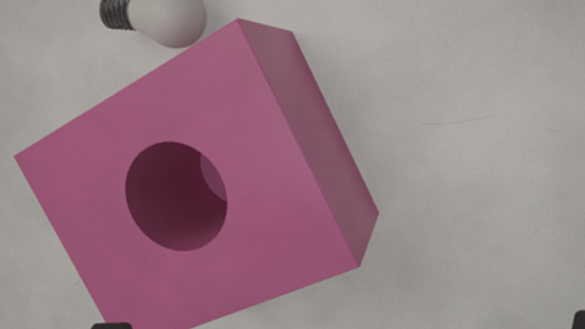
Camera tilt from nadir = 20 deg
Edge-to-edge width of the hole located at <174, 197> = 3.7 centimetres
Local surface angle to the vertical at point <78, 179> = 90 deg
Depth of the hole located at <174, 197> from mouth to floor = 5.5 centimetres
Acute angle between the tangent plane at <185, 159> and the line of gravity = 0 deg
